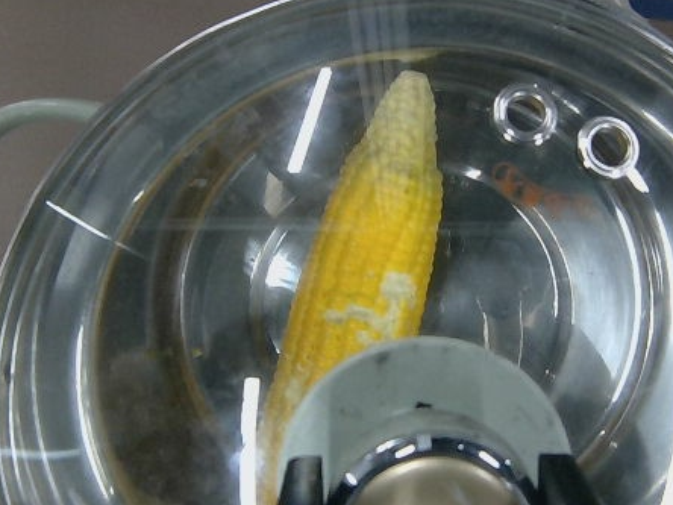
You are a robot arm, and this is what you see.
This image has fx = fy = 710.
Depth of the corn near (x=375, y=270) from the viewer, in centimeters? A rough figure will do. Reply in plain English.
The depth of the corn near (x=375, y=270) is 23 centimeters.
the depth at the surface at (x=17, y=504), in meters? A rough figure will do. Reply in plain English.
The surface at (x=17, y=504) has a depth from the camera of 0.20 meters.
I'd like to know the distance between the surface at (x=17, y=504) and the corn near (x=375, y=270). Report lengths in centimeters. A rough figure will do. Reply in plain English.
distance from the surface at (x=17, y=504) to the corn near (x=375, y=270) is roughly 12 centimeters
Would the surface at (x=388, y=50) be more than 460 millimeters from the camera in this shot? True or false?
False.
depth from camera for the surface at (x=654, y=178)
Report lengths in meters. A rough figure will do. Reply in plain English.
From where the picture was taken, the surface at (x=654, y=178) is about 0.21 meters away.
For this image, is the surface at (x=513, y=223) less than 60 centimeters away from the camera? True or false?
True.
